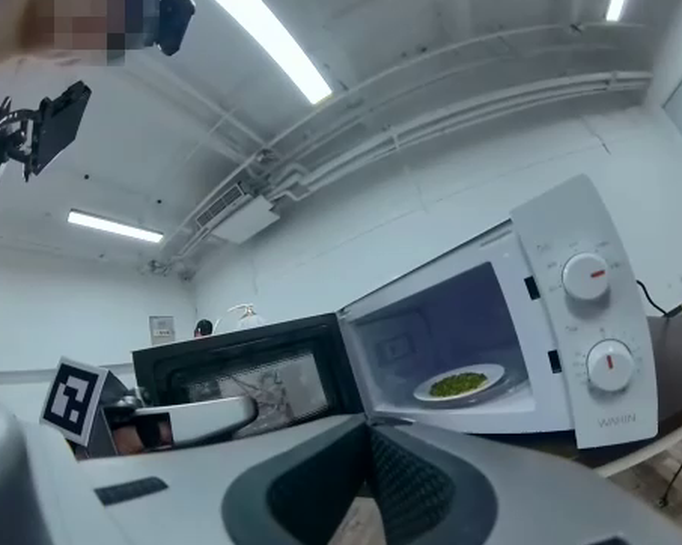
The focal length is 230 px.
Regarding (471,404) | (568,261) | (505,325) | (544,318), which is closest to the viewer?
(568,261)

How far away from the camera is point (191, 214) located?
286.8 centimetres

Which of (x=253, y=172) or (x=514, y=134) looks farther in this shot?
(x=253, y=172)

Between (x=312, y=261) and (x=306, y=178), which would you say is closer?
(x=306, y=178)

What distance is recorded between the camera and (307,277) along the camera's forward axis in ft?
10.10

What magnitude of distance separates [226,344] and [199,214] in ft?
10.97

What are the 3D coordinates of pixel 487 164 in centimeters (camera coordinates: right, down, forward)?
(157.5, -124.3, 215.5)

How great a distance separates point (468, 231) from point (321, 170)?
5.748ft

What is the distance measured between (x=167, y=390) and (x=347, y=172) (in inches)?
105.62

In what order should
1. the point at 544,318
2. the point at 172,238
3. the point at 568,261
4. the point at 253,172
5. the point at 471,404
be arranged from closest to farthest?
the point at 568,261 → the point at 544,318 → the point at 471,404 → the point at 253,172 → the point at 172,238

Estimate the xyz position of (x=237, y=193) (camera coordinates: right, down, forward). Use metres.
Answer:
(-1.273, -0.980, 2.687)

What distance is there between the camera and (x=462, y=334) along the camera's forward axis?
1.606 feet

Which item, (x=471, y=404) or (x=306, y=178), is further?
(x=306, y=178)

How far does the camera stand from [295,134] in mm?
2610

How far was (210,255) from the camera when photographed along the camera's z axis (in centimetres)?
418.9

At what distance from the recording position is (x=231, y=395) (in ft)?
1.00

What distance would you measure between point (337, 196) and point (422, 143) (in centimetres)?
125.0

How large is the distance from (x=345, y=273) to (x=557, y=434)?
8.758 ft

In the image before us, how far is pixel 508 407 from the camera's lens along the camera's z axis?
0.656 ft

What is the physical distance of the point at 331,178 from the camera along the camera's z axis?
8.625 feet

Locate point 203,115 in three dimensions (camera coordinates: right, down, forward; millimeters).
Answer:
(-1500, -1728, 2106)

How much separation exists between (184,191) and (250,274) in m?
1.58

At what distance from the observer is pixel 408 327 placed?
1.780 feet
